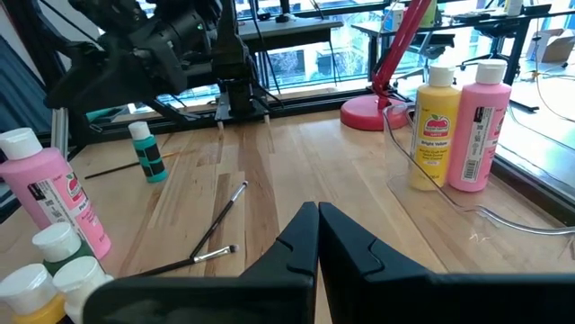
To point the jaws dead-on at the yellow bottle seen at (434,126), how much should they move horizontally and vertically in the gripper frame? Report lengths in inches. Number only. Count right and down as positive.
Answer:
[6, 1]
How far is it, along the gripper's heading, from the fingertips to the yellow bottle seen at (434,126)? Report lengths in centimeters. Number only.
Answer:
25
